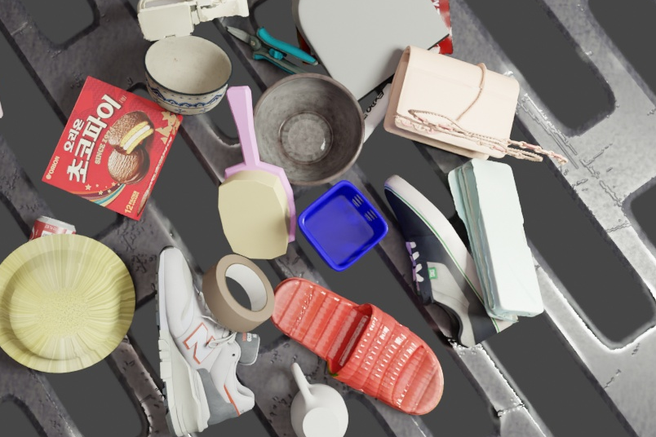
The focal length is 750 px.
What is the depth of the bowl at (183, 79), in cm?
98.2
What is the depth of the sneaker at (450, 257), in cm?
94.0
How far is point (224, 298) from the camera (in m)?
0.918
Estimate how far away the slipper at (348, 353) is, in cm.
94.3
